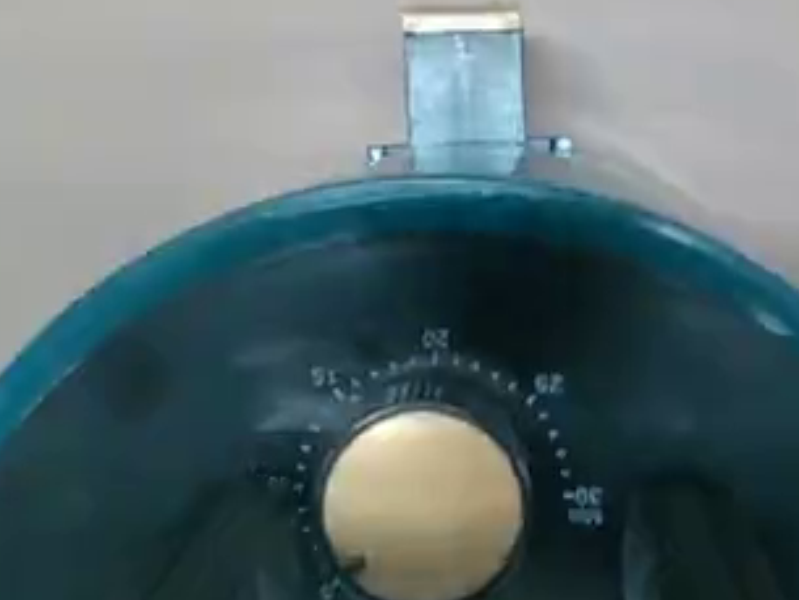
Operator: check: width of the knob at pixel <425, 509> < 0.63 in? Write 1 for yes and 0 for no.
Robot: 0
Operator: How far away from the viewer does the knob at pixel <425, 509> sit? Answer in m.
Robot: About 0.155 m.
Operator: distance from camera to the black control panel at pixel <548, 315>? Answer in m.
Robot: About 0.173 m.
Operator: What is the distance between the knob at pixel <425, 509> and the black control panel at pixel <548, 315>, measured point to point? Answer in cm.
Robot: About 3.8 cm.
